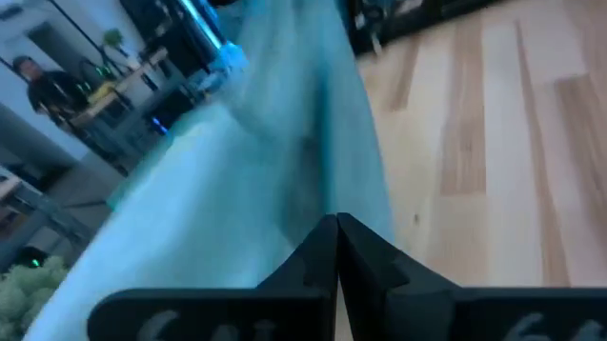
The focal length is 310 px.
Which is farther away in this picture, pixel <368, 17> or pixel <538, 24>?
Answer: pixel <368, 17>
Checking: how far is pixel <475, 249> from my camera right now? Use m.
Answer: 0.231
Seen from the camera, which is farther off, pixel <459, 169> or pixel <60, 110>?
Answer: pixel <60, 110>
